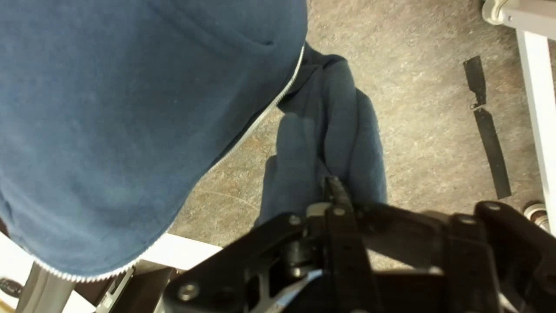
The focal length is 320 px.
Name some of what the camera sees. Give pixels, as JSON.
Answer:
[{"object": "hoodie", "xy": [343, 131]}]

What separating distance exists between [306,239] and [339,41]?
999 millimetres

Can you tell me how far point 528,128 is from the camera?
1097 mm

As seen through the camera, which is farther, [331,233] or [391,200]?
[391,200]

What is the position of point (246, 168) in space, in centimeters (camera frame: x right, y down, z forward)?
(-13.3, 4.6, 129.0)

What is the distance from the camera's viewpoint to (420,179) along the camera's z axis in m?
1.24

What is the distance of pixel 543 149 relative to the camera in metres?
1.05

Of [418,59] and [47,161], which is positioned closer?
[47,161]

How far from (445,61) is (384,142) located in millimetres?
332

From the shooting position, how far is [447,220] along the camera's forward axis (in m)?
0.12

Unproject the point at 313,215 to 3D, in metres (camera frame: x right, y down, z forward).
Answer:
(0.014, 0.025, 0.134)

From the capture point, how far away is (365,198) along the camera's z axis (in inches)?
5.81

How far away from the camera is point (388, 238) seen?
0.10 meters

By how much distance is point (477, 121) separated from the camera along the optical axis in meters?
1.10

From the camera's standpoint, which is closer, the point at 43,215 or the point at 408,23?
the point at 43,215

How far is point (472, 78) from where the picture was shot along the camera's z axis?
1.03 meters

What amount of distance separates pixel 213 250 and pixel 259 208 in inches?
13.69

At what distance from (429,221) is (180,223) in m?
1.48
